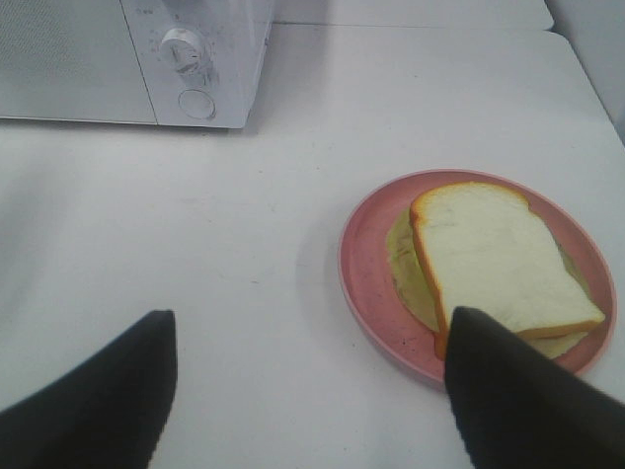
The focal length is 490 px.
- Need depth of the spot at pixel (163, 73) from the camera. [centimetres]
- About 46.6 cm.
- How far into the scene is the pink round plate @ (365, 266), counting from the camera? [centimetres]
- About 41.8 cm.
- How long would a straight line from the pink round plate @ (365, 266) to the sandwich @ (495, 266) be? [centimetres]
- About 10.3 cm.
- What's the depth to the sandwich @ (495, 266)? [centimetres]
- About 36.5 cm.
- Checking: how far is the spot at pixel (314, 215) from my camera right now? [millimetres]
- About 462 mm.
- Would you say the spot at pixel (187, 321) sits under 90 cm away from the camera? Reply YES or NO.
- YES.
